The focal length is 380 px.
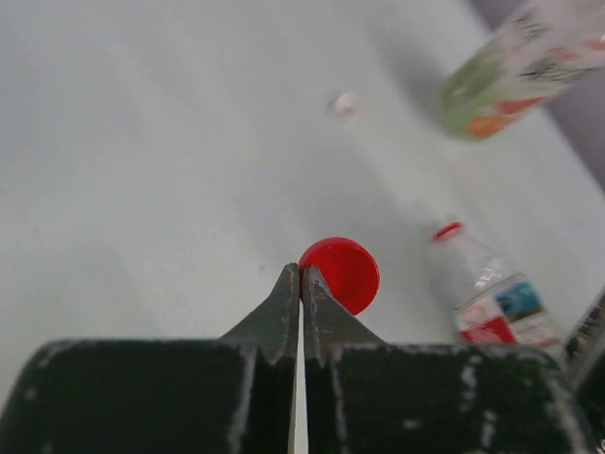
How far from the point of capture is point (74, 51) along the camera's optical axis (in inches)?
12.55

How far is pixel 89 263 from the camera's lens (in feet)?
0.88

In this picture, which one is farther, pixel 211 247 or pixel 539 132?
pixel 539 132

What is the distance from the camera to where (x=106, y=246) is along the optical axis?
0.907 ft

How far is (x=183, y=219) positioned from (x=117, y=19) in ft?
0.65

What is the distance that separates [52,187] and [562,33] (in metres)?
0.44

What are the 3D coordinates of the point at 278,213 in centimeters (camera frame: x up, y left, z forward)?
(1.2, 2.1, 34.0)

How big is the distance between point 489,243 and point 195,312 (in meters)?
0.33

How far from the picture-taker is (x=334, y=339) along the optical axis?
0.08 m

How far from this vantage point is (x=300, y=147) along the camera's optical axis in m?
0.37

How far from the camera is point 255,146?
1.162 feet

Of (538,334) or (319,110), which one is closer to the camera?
(538,334)

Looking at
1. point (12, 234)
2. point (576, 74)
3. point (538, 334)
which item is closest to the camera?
point (12, 234)

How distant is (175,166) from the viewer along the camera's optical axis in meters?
0.32

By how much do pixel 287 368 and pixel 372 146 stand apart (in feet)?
1.23

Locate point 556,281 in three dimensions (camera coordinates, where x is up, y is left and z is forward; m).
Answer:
(-0.066, -0.306, 0.454)

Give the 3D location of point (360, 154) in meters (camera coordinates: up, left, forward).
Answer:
(0.075, -0.061, 0.400)

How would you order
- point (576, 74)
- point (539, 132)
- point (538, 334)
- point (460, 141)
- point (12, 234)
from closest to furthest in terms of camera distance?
point (12, 234)
point (538, 334)
point (576, 74)
point (460, 141)
point (539, 132)

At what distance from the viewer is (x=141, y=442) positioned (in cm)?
2.9

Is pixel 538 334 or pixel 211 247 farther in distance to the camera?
pixel 538 334

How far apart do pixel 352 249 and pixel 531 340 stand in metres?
0.27

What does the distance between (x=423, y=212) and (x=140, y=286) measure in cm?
28.4

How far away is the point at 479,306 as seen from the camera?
35.4cm
